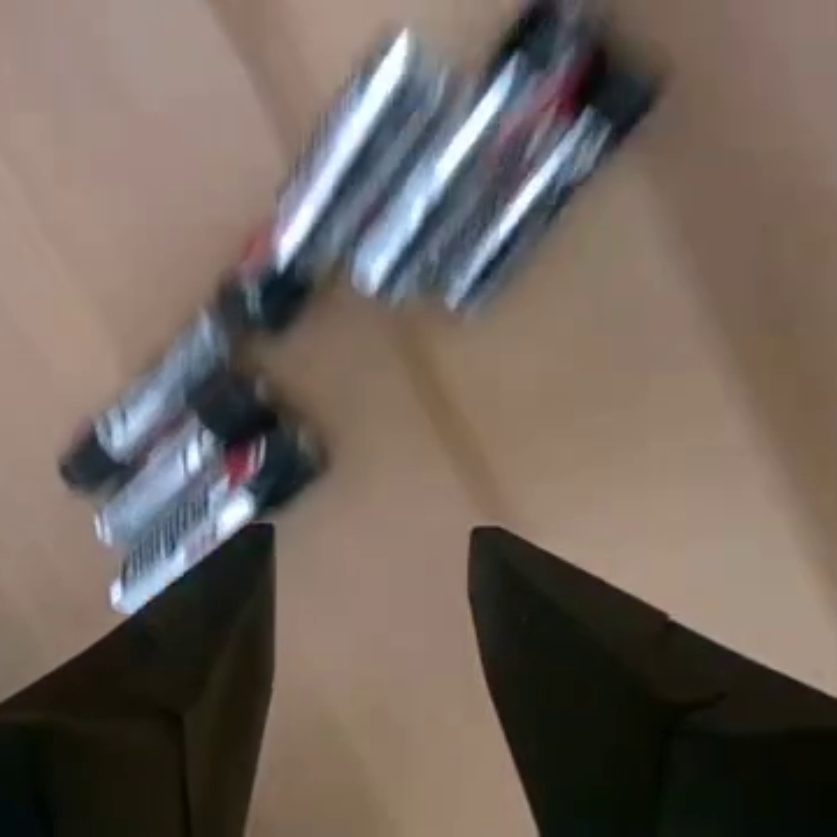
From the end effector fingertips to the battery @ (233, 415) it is 41 millimetres.
